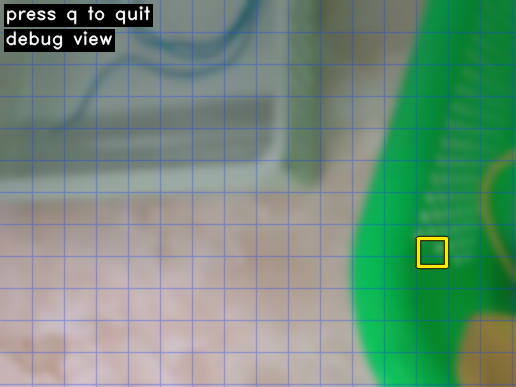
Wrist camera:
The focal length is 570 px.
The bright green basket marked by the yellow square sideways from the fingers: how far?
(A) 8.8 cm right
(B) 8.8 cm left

(A)

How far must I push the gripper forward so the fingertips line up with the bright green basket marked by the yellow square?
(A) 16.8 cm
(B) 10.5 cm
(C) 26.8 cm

(B)

